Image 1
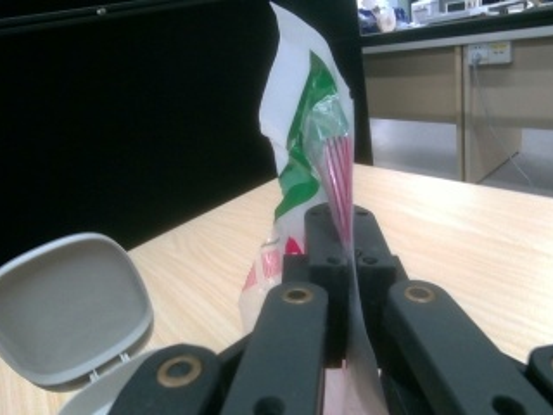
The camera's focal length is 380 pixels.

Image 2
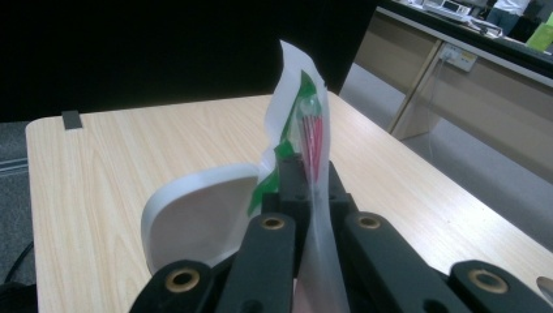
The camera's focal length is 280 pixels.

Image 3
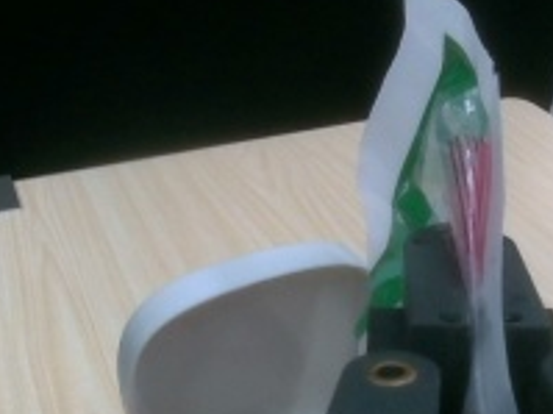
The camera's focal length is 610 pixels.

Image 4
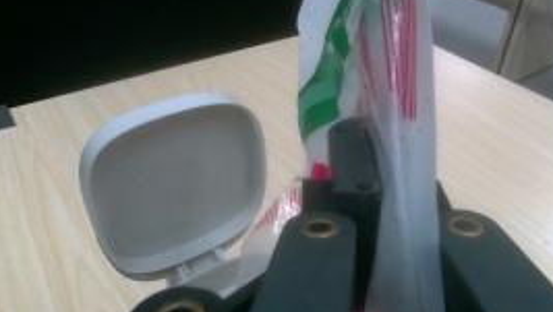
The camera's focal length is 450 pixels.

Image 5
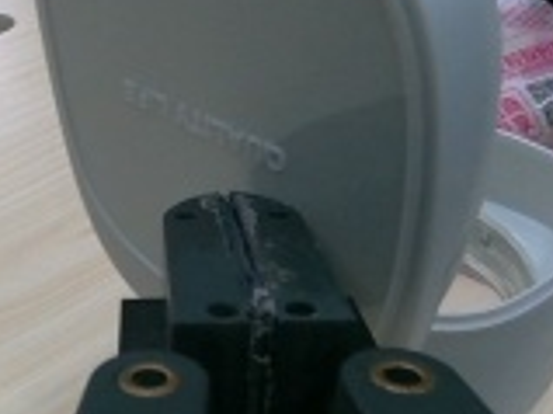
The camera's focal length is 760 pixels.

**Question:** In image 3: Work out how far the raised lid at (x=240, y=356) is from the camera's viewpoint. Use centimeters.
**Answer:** 16.3

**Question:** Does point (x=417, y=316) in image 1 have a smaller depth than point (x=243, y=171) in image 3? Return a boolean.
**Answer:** true

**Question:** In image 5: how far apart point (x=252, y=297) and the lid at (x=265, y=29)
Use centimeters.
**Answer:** 2.8

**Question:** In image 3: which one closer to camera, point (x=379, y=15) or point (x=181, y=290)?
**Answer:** point (x=181, y=290)

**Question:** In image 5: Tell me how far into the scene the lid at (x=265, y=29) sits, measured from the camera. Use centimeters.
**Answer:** 7.8

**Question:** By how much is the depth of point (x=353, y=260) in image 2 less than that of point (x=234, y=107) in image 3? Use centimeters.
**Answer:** 101.9

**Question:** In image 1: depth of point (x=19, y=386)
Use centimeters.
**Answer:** 37.7

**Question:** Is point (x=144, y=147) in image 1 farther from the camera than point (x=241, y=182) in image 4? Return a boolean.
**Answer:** true

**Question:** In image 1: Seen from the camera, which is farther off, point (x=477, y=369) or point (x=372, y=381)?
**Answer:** point (x=372, y=381)

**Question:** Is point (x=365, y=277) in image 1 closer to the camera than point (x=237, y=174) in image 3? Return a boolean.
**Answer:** true

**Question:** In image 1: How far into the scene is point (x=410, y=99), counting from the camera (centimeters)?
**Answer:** 177.9

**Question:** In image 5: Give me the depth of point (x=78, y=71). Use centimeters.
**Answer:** 10.7

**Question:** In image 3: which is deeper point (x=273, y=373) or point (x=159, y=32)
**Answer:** point (x=159, y=32)

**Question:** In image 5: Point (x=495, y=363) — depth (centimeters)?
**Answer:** 14.2

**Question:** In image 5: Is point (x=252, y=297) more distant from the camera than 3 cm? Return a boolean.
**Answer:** true

